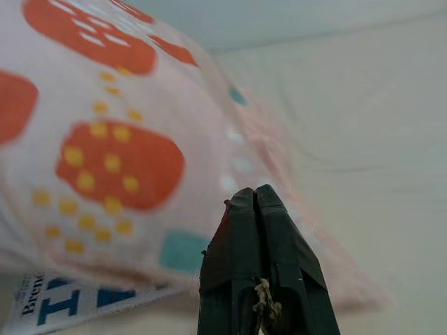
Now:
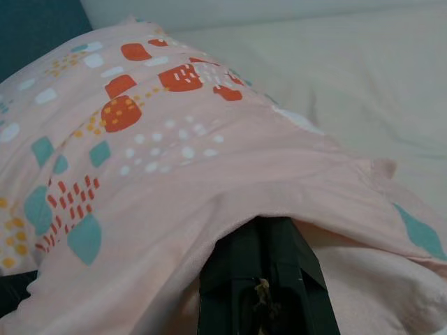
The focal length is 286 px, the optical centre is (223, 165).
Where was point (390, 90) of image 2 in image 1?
[313, 114]
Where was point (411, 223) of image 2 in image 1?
hidden
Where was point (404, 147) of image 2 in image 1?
[326, 166]
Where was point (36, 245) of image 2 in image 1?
out of view
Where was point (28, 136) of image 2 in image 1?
out of view
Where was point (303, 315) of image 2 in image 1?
on the gripper
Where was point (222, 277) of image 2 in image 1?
on the gripper
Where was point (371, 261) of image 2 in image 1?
hidden
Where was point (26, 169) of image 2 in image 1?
out of view
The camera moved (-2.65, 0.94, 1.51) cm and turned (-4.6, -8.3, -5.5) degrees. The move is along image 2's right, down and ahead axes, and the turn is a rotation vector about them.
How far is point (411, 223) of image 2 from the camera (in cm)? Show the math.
Match in image 1: hidden, so can't triangulate
Estimated depth ≈ 12.4 cm
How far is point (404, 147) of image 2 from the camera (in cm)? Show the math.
Match in image 1: (326, 166)
Lens distortion: small
Without the rotation = (326, 166) rotated by (4.6, 8.3, 5.5) degrees = (376, 155)
Shift in x = 376 - 404 = -28 px
Pixels from centre = 376 - 223 = 153 px
Depth = (focal length · move right - pixels from centre · move ahead) / shift = (286 · (-2.65) - 153 · 1.51) / (-28) = (-757.9 - 231.03) / (-28) = -988.93 / (-28) = 35.3 cm
